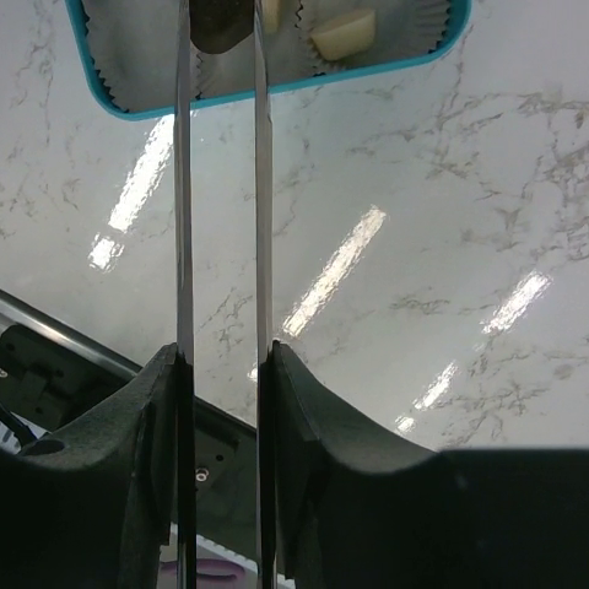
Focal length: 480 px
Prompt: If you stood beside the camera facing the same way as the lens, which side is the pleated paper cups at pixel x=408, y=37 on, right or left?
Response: right

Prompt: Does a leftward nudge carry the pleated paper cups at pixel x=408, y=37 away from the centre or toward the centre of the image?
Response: toward the centre

